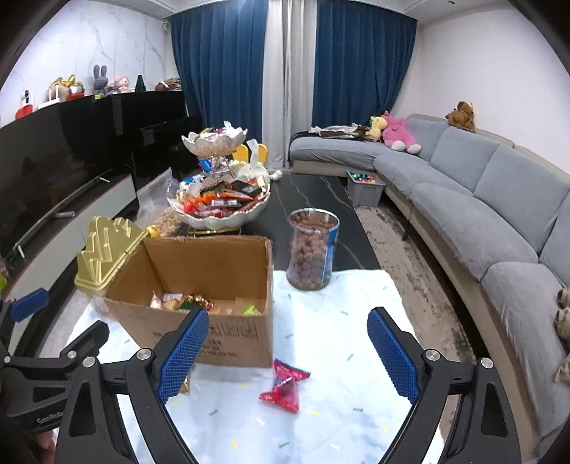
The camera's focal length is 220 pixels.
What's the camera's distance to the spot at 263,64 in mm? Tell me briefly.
I'd say 1858 millimeters.

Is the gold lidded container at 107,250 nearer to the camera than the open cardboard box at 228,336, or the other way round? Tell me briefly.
The open cardboard box is nearer.

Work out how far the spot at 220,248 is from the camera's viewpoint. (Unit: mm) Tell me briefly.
I'd say 345 millimeters.

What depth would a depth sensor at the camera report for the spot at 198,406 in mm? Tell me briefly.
The depth is 245 millimeters.

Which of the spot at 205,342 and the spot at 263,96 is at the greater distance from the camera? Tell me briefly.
The spot at 263,96, it's more distant.

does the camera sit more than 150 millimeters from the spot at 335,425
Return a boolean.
True

